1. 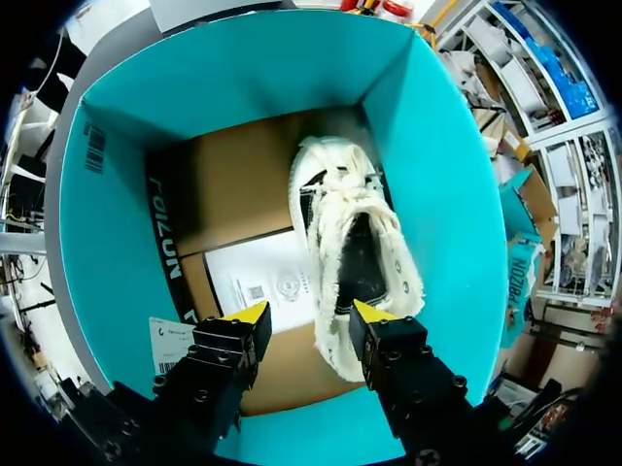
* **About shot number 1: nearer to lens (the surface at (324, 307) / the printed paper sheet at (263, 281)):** surface at (324, 307)
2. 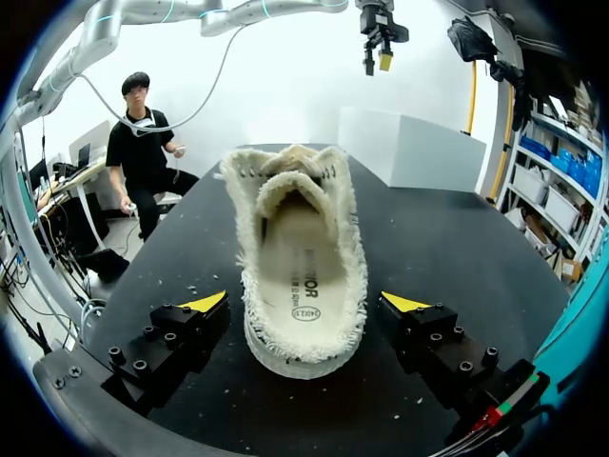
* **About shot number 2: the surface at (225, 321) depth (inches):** 3.6
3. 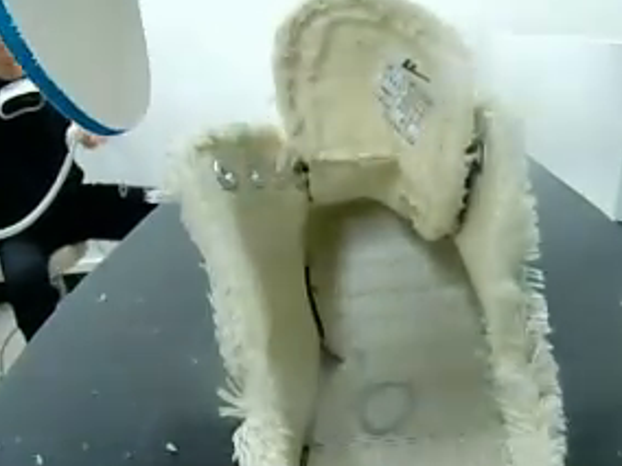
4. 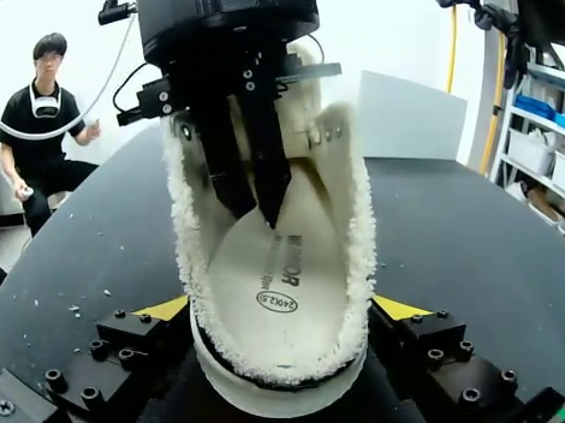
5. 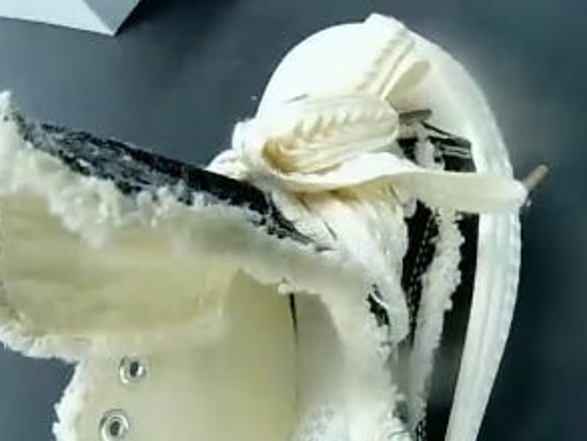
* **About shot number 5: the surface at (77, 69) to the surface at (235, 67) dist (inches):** 5.2
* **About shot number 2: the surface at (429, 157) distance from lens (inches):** 12.9
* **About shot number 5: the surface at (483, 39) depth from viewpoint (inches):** 8.7
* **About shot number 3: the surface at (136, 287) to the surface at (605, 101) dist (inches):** 14.1
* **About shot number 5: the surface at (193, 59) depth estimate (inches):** 9.9
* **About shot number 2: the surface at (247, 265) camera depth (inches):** 4.4
